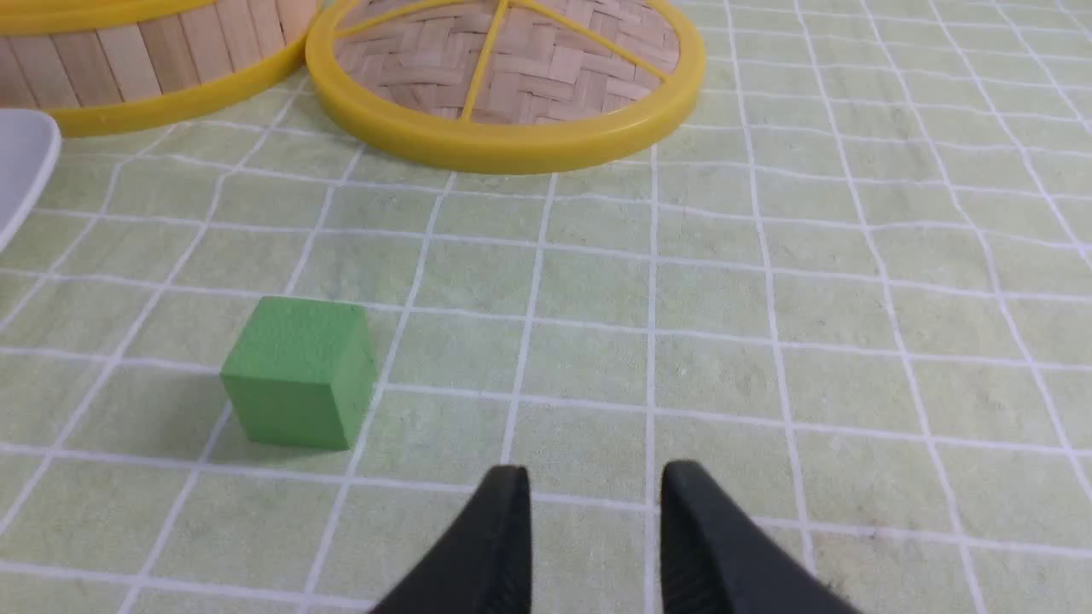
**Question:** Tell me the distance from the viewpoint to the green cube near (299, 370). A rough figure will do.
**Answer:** About 9 in from the camera.

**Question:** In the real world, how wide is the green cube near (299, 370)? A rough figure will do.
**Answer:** Around 2 in, I'd say.

